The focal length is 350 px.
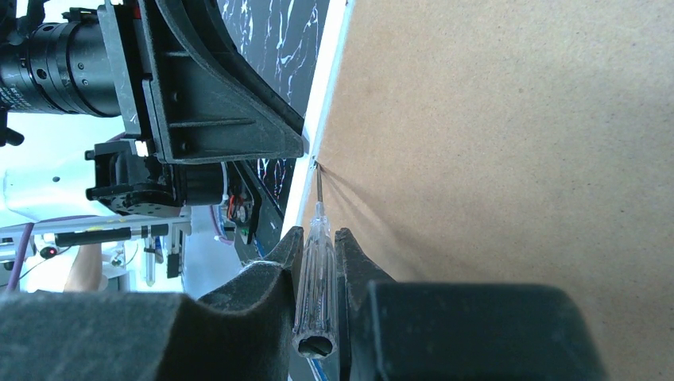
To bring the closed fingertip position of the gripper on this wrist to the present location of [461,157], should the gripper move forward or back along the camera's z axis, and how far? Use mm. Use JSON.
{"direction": "back", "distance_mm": 18}

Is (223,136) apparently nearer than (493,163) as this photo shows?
No

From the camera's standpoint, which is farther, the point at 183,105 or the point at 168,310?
the point at 183,105

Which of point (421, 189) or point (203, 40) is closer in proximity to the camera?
point (421, 189)

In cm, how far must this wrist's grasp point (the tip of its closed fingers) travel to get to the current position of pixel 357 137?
6.5

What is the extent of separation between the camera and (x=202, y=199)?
431 mm

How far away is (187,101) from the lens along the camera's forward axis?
8.00 inches

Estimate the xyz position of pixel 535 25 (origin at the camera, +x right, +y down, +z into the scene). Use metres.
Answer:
(0.061, -0.052, 0.106)

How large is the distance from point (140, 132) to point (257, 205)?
199mm

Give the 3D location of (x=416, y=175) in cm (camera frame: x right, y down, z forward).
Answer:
(3.5, -0.8, 15.2)

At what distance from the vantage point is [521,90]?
11.0 cm

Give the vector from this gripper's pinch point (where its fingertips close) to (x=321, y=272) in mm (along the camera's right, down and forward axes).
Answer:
(2, 11, -26)

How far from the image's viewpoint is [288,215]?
0.257m

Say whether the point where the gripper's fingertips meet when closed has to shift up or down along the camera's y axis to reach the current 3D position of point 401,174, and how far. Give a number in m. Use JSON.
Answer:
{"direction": "up", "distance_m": 0.027}

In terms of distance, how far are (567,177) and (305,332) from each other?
8.8 centimetres

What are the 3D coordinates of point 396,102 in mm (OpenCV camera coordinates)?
(27, -43, 161)

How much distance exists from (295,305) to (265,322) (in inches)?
1.63

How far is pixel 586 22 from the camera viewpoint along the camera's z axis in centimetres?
9.4

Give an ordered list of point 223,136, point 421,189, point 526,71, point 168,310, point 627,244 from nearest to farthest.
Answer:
point 168,310 < point 627,244 < point 526,71 < point 421,189 < point 223,136

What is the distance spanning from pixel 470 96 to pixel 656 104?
54 millimetres

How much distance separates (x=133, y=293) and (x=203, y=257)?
0.705 meters

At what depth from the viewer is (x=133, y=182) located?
363 mm

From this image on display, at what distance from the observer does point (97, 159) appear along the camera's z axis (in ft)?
1.201

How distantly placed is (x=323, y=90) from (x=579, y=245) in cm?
15.6

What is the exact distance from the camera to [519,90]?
111 millimetres

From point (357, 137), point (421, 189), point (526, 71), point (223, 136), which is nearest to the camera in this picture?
point (526, 71)

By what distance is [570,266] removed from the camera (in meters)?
0.100
